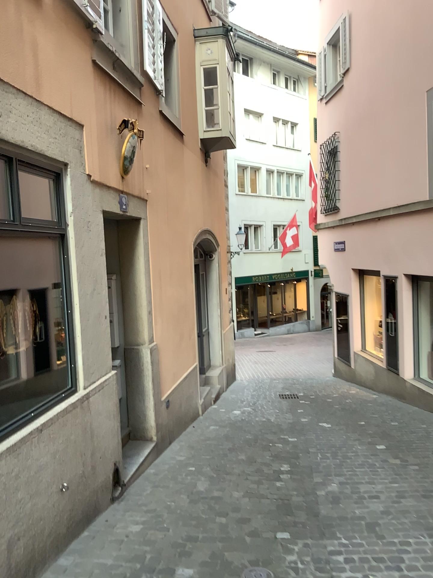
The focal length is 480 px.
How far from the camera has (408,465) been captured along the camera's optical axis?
185 inches

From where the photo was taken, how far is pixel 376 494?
4059 millimetres

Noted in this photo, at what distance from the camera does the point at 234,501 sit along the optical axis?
3992mm

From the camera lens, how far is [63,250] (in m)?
3.54

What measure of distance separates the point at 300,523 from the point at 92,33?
13.5ft

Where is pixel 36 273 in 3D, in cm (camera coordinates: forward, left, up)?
(333, 125, 10)

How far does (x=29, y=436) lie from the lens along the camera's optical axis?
2773mm

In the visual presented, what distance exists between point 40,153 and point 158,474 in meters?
3.14

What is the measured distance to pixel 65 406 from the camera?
3.20m

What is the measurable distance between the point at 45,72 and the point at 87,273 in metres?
1.44

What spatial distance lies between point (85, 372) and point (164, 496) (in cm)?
134

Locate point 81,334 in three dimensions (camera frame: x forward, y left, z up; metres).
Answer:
(3.65, 1.03, -0.35)

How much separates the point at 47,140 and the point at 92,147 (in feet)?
2.34

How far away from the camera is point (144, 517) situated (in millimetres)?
3730

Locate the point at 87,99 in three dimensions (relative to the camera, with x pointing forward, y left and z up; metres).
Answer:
(3.81, 1.02, 1.48)

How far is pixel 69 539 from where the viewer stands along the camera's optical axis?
3297 millimetres

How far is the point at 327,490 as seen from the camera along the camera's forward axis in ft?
13.7
